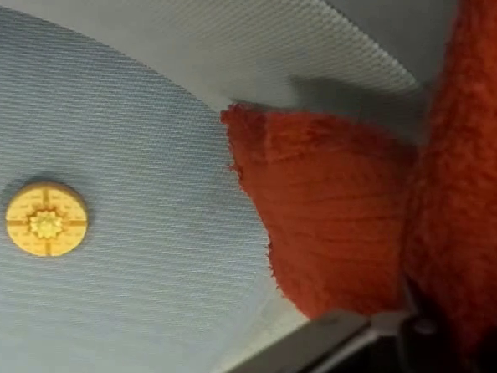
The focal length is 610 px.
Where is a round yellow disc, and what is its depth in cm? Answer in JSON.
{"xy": [47, 220], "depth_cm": 60.9}
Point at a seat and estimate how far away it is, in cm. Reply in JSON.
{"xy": [52, 340], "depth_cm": 68.0}
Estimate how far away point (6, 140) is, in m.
0.575
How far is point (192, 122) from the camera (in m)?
0.616
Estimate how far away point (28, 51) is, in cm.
54.7
